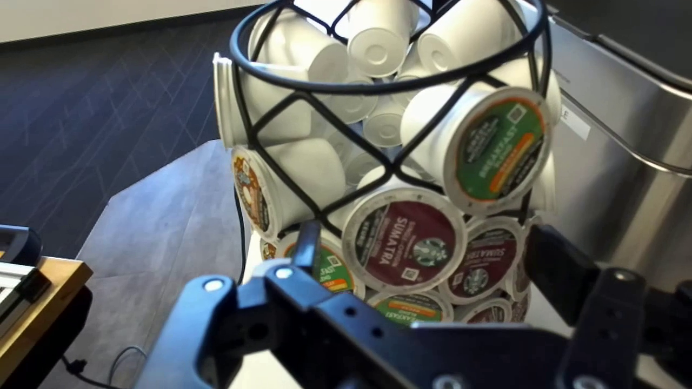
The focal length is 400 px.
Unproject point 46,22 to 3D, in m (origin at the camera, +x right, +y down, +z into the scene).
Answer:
(-2.854, -1.638, 3.754)

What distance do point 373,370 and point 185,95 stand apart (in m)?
3.028

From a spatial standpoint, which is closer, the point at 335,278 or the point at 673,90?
the point at 335,278

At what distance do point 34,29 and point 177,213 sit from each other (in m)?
3.359

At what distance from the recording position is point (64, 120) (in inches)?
107.25

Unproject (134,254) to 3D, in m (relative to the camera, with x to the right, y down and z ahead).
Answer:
(-0.918, 0.250, 1.704)

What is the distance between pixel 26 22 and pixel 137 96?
199.5cm

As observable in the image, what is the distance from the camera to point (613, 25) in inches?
10.53

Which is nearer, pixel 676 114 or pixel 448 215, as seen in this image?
pixel 448 215

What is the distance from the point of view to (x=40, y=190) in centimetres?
215.0

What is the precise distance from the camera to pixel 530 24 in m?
0.213

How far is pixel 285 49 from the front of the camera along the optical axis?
0.226 meters

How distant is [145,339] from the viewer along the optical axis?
138.3 centimetres

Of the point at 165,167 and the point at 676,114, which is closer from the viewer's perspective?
the point at 676,114

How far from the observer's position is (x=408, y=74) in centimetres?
25.5

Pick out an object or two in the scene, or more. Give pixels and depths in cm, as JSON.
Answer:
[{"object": "maroon Sumatra coffee pod", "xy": [405, 243], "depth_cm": 16.2}, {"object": "green Breakfast Blend pod", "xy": [497, 151], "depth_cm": 14.9}]

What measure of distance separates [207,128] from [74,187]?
0.764 m

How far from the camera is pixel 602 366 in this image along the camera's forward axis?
0.073 m
